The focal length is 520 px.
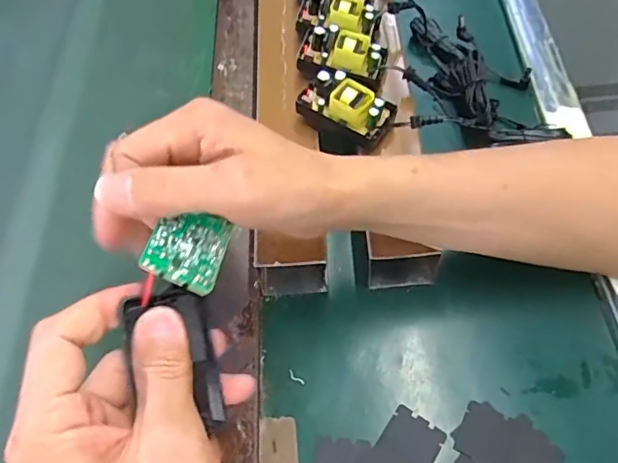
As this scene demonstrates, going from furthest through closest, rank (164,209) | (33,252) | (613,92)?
1. (613,92)
2. (33,252)
3. (164,209)

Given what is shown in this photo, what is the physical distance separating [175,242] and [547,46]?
1.404 ft

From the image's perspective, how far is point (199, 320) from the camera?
0.262 meters

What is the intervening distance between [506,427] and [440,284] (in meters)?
0.108

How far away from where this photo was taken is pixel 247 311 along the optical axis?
38.9 cm

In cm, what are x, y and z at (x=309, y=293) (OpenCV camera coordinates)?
(0.1, 4.7, 39.5)

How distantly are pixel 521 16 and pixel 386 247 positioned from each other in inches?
13.29

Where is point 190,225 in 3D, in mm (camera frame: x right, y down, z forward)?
(-61, -3, 267)

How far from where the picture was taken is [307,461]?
13.30 inches

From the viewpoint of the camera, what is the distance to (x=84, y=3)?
0.592 metres

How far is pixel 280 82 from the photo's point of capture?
1.449 feet

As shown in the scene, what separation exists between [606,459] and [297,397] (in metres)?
0.202

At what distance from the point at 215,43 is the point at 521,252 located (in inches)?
15.09

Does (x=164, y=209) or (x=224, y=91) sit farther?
(x=224, y=91)

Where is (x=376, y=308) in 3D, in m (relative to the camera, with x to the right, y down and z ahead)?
(0.051, 0.058, 0.391)

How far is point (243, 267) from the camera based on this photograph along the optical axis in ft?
1.321

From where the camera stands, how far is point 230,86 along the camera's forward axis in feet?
1.684

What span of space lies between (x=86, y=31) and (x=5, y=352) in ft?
1.138

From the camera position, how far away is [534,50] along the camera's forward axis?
1.647 ft

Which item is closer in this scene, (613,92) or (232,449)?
(232,449)

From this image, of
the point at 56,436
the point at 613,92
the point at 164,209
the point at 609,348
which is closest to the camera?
the point at 56,436

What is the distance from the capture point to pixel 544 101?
471 mm

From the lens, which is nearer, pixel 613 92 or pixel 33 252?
pixel 33 252
